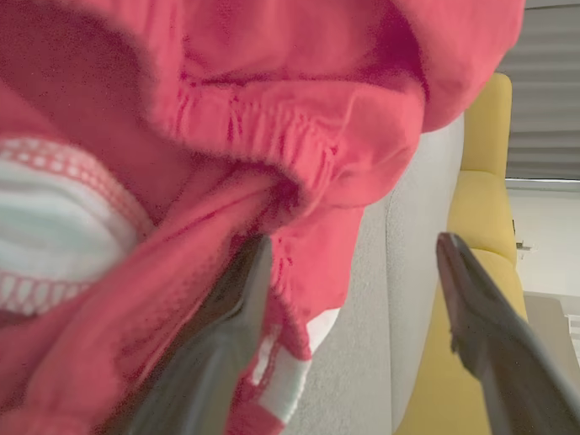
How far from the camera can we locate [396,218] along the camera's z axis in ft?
2.159

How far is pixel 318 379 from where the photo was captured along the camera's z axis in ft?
0.800

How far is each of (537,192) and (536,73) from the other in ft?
3.156

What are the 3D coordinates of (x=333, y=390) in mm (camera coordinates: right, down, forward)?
(30, 117, 275)

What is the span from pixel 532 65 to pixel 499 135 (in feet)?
3.226

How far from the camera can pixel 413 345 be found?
2.729 feet

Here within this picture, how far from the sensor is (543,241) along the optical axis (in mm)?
2296

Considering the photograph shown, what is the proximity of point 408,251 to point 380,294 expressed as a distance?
32.3 centimetres

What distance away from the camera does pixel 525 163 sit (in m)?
3.315

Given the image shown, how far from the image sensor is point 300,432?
0.726 ft

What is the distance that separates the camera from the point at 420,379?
3.376 feet

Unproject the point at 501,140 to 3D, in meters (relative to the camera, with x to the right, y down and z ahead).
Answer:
(1.409, -0.521, 2.576)

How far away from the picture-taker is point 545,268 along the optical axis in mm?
2009

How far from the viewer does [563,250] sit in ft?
7.116

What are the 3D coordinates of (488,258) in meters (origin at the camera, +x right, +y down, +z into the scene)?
(0.798, 0.168, 1.564)
